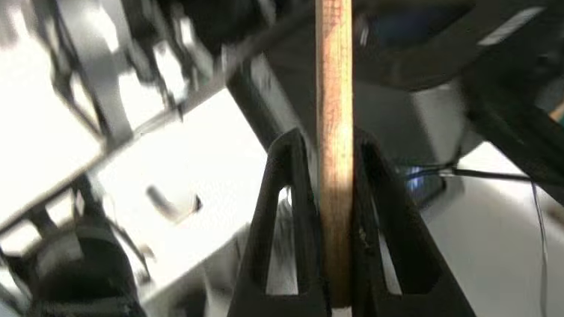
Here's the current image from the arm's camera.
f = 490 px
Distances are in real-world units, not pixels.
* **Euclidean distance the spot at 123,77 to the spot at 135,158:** 39.7 cm
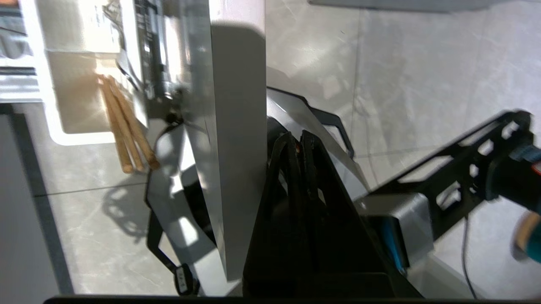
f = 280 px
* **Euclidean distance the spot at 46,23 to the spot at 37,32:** 1.6 cm
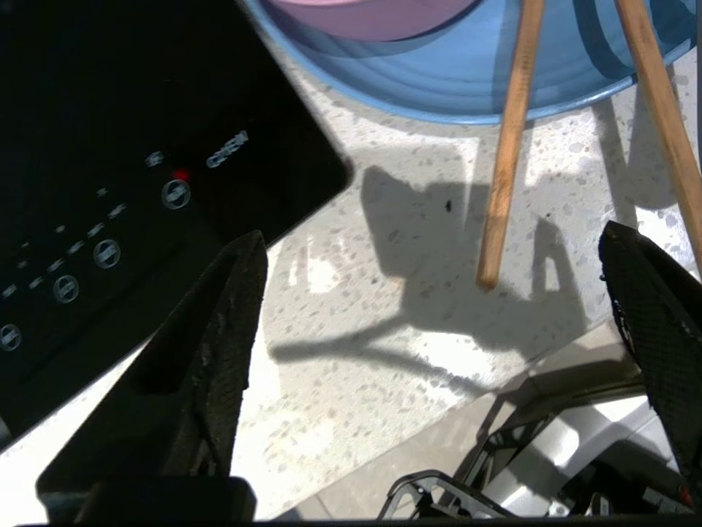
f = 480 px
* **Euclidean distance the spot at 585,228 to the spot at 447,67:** 8.0 cm
